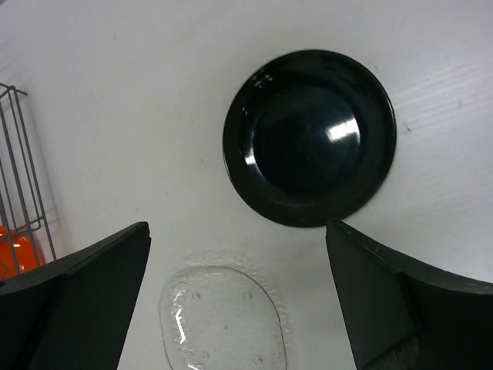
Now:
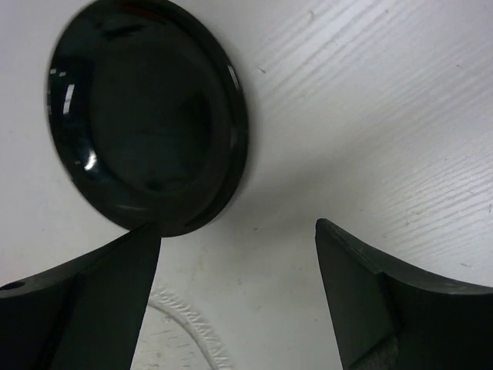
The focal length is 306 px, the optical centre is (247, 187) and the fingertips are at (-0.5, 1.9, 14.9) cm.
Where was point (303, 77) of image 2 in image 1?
[440, 143]
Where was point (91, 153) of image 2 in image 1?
[252, 148]
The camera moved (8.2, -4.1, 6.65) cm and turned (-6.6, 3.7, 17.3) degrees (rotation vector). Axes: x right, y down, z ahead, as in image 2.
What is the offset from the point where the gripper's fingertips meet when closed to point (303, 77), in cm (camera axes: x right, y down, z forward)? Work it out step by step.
Same point in image 1: (440, 143)
Lens distortion: small
Corrected for the turn = (440, 143) rotated by (6.6, -3.7, -17.3) degrees = (393, 56)
Shift in x = 393 - 303 = 90 px
Pixels from centre = 393 - 247 = 146 px
Depth = (focal length * move right - pixels from centre * move ahead) / shift = (306 * 8.2 - 146 * 6.65) / 90 = (2509.2 - 970.9) / 90 = 1538.3 / 90 = 17.1 cm
Right of the camera = (x - centre x) * depth / focal length = (303 - 247) * 17.1 / 306 = 3.1 cm
Down from the camera = (y - centre y) * depth / focal length = (77 - 187) * 17.1 / 306 = -6.1 cm
Offset = (right, down, depth) - fingertips = (3.1, -6.1, 17.1) - (-0.5, 1.9, 14.9) = (3.6, -8.0, 2.2) cm
Between the fingers? no
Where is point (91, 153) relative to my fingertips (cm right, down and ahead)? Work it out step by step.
Same point in image 1: (252, 148)
Lens distortion: small
Corrected for the turn = (252, 148) rotated by (6.6, -3.7, -17.3) degrees = (215, 115)
Shift in x = 215 - 91 = 124 px
Pixels from centre = 215 - 247 = -32 px
Depth = (focal length * move right - pixels from centre * move ahead) / shift = (306 * 8.2 - (-32) * 6.65) / 124 = (2509.2 - (-212.8)) / 124 = 2722 / 124 = 22.0 cm
Right of the camera = (x - centre x) * depth / focal length = (91 - 247) * 22.0 / 306 = -11.2 cm
Down from the camera = (y - centre y) * depth / focal length = (153 - 187) * 22.0 / 306 = -2.4 cm
Offset = (right, down, depth) - fingertips = (-11.2, -2.4, 22.0) - (-0.5, 1.9, 14.9) = (-10.7, -4.3, 7.1) cm
Between the fingers? no
